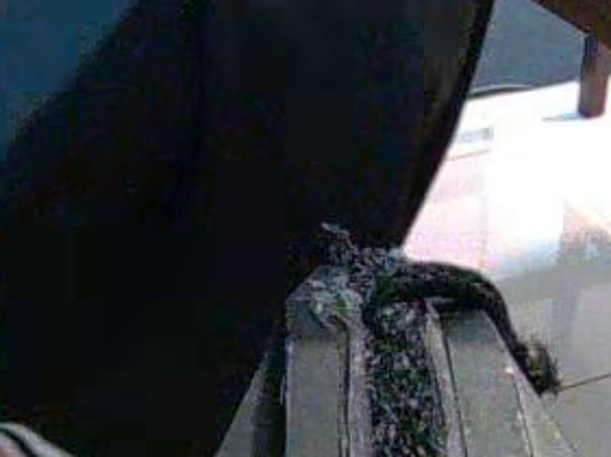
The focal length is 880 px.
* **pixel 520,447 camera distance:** 3.0 inches.
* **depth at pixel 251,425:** 3.1 inches.
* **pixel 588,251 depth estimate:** 46.5 inches.
